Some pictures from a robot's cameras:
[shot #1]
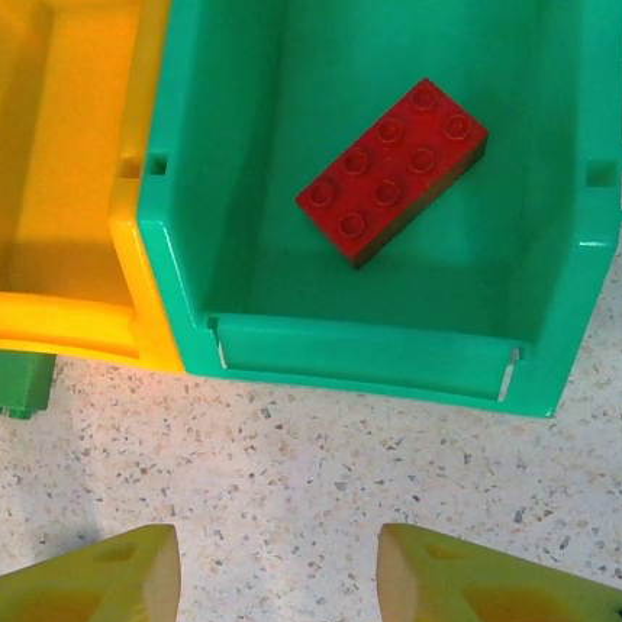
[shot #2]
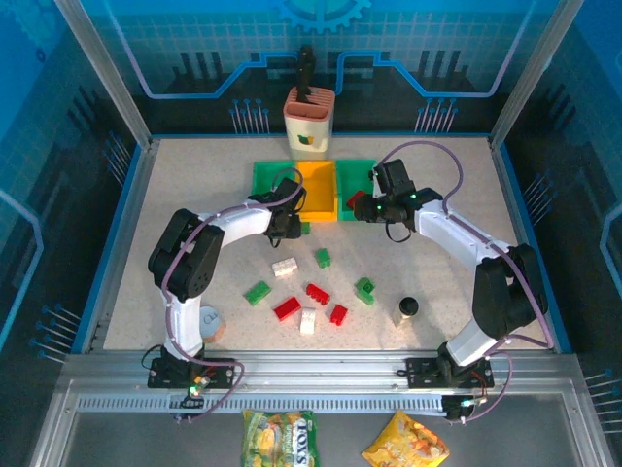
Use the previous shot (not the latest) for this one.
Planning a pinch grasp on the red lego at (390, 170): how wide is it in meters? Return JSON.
{"result_m": 0.034}
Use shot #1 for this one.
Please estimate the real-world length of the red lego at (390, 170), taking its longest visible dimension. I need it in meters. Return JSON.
{"result_m": 0.064}
